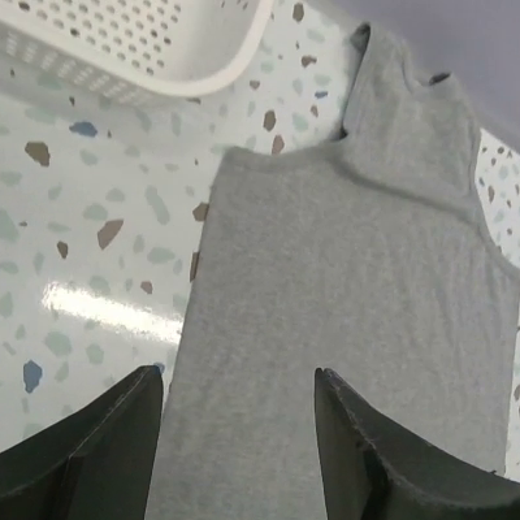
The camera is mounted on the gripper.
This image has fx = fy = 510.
How far must the arm move sideways so the gripper is aligned with the grey cloth located at 352,261 (millimeters)? Answer in JSON. Use signs: + is right.
Answer: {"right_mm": 97}
How far is the grey cloth located at 352,261 beyond where the jaws currently end, along the gripper axis (millimeters)? Answer in JSON.
Answer: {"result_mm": 274}
